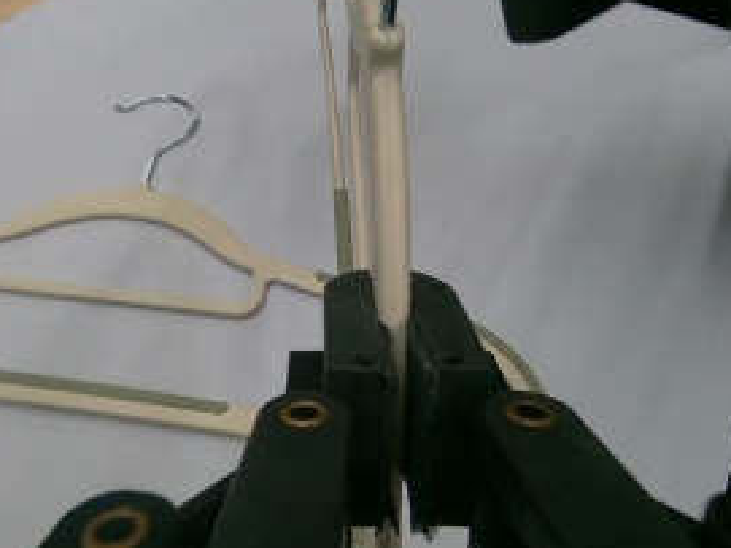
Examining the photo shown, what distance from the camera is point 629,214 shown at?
321mm

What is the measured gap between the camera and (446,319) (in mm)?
92

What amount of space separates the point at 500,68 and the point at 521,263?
6.35 inches

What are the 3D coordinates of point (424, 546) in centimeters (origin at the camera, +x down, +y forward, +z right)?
(10.0, 21.5, 2.2)

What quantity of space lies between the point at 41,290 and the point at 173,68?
181 millimetres

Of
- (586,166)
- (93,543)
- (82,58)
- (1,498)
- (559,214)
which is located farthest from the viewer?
(82,58)

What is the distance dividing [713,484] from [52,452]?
262mm

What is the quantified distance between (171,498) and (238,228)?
13.7 centimetres

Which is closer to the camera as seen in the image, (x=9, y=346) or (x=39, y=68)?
(x=9, y=346)

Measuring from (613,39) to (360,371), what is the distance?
421 mm

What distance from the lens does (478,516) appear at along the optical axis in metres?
0.08

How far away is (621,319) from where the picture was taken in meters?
0.28

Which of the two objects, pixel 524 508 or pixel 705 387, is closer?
pixel 524 508

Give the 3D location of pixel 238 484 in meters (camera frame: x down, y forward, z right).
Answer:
(0.022, 0.060, -0.013)

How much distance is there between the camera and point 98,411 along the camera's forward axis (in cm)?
23.3

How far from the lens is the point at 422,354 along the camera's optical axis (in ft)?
0.28

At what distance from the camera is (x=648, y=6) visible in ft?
1.43

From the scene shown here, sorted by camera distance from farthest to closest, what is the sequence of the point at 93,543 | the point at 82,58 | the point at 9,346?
the point at 82,58 → the point at 9,346 → the point at 93,543

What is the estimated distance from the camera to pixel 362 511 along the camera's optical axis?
0.08 metres

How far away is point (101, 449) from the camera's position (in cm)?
22.6

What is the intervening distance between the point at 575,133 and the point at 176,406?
0.898 feet

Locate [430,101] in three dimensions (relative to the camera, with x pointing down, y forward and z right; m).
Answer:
(-0.107, 0.370, 0.040)

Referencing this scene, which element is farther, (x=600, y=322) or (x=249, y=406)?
(x=600, y=322)
